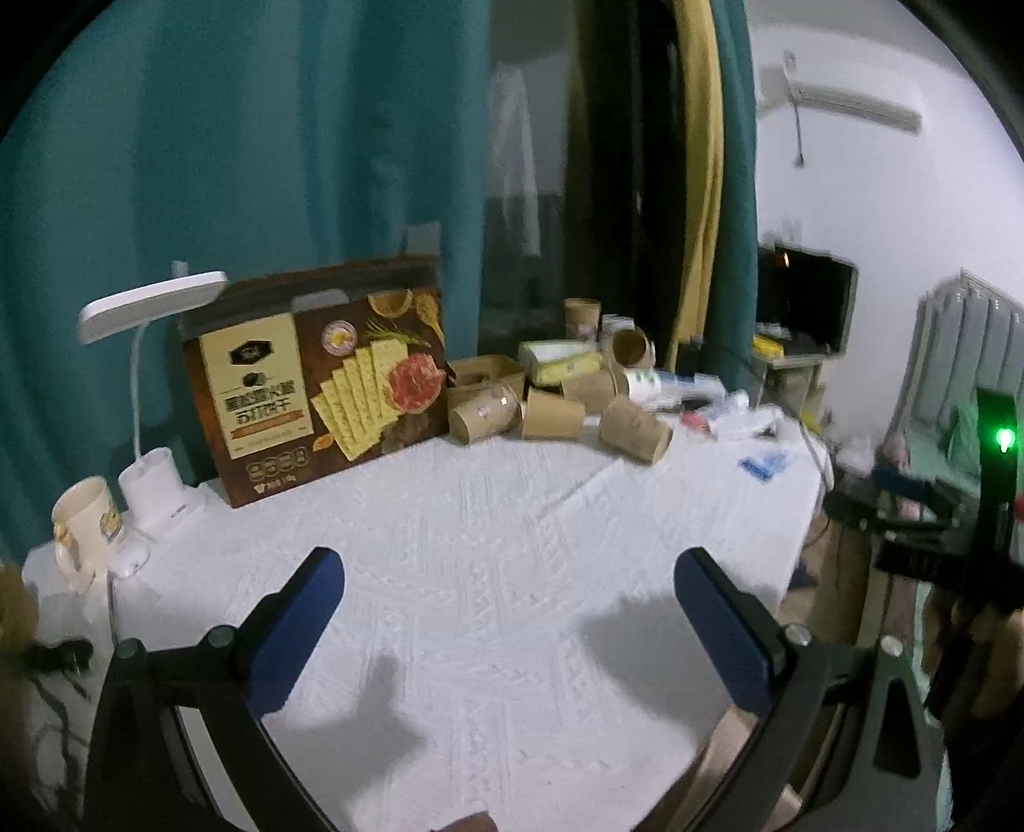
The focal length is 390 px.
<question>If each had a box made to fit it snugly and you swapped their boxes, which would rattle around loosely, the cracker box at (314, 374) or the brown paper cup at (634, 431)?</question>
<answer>the brown paper cup</answer>
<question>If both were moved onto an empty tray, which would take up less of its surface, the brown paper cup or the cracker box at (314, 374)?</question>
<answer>the brown paper cup</answer>
